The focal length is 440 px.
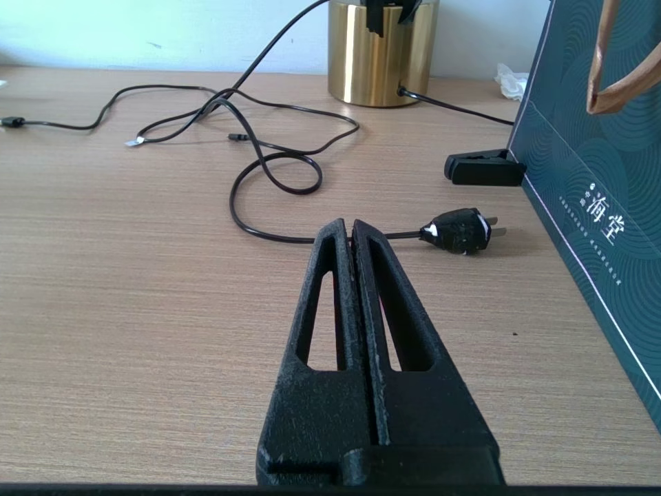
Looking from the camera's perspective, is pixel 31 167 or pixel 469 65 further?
pixel 469 65

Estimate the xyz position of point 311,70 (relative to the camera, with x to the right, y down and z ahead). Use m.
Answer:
(-0.027, -0.234, 0.586)

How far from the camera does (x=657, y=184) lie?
23.0 centimetres

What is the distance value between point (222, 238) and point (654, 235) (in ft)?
0.848

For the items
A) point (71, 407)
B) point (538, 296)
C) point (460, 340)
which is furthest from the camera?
point (538, 296)

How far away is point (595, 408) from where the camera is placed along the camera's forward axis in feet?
0.745

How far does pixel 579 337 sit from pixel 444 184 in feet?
0.557

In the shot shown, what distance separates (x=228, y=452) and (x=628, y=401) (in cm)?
20.1

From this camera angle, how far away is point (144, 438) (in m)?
0.204

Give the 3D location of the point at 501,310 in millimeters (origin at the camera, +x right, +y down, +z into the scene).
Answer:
(104, 38, 276)

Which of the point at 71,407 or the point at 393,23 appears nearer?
the point at 71,407

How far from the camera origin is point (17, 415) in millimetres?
210

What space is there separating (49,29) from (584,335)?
68.0cm

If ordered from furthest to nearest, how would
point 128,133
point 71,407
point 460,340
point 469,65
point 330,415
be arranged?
point 469,65 > point 128,133 > point 460,340 > point 71,407 > point 330,415

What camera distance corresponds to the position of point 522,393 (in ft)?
0.760

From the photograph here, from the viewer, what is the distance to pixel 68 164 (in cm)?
39.2

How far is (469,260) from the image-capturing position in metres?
0.313

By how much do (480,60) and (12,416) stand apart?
1.967ft

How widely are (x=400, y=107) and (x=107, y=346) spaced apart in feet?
1.306

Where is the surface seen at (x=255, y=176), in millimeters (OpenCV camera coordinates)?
(-66, -62, 385)

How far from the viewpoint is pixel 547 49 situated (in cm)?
35.0

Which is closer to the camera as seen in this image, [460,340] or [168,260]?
[460,340]

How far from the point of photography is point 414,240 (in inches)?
12.91
